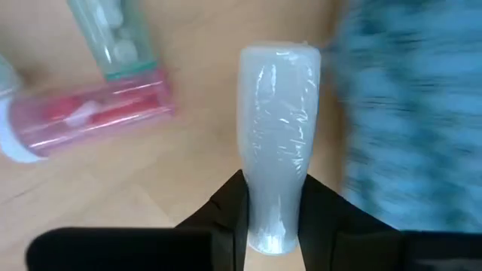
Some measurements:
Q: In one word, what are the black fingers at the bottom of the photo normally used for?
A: Gripping
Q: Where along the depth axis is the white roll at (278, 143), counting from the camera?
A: 7.9cm
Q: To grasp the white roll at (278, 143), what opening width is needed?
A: 2.5cm
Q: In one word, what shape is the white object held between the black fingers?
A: Oblong
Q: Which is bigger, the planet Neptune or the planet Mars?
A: Neptune is much bigger than Mars.
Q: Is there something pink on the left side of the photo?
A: Yes, there is a pink see-through container on the left.
